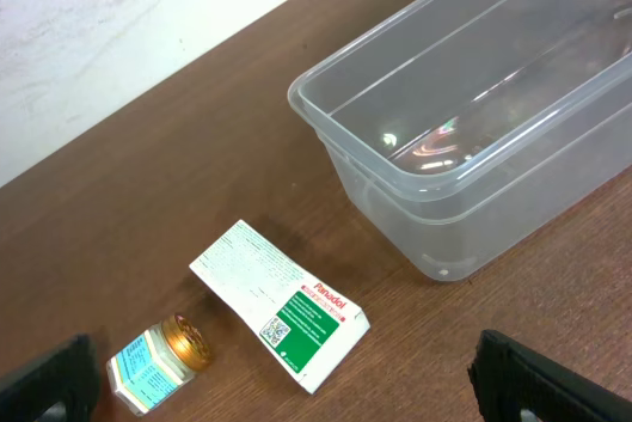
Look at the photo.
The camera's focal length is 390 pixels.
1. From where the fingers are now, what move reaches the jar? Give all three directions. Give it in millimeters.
It's 72 millimeters left, 100 millimeters down and 94 millimeters forward.
